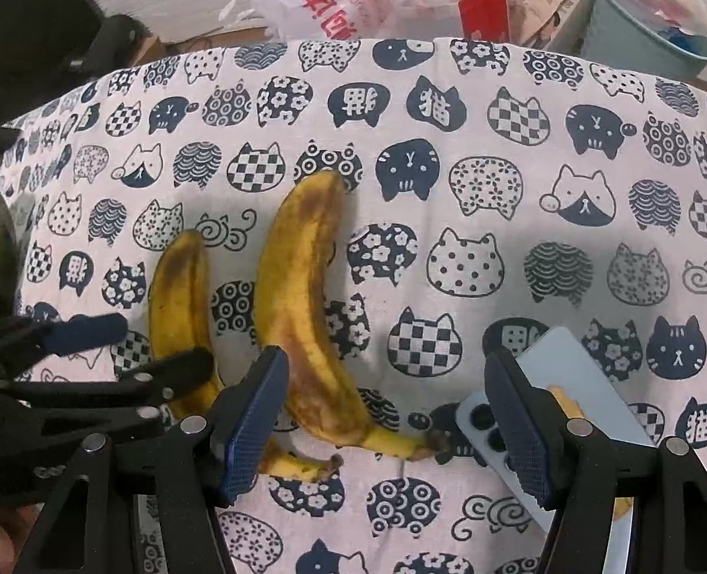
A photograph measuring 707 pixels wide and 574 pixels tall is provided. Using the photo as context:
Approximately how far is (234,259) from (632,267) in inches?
9.11

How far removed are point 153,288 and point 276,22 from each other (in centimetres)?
58.5

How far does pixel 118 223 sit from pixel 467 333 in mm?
242

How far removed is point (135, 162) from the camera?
23.0cm

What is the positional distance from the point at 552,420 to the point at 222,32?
1025mm

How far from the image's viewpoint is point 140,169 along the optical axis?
0.752 ft

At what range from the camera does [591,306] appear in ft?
0.539

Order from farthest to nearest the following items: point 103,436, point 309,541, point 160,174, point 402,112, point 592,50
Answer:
point 592,50
point 160,174
point 402,112
point 309,541
point 103,436

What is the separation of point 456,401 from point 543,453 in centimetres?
11.3

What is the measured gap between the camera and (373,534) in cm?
15.5

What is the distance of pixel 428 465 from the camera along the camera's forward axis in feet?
0.538

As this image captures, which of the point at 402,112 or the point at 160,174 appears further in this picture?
the point at 160,174

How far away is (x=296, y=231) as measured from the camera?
0.564 feet

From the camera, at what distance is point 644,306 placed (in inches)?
6.07

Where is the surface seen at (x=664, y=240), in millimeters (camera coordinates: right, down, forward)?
(183, -24, 155)

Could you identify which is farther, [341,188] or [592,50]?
[592,50]

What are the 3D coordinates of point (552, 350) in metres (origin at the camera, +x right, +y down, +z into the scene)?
(0.098, 0.033, 0.160)

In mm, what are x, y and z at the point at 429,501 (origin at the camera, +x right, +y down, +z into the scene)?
(36, 109, 159)

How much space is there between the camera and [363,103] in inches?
7.87

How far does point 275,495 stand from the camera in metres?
0.171

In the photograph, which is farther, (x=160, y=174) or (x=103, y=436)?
(x=160, y=174)

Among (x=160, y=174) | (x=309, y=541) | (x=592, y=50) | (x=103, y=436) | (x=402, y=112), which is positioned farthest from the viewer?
(x=592, y=50)

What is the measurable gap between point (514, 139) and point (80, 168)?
12.83 inches
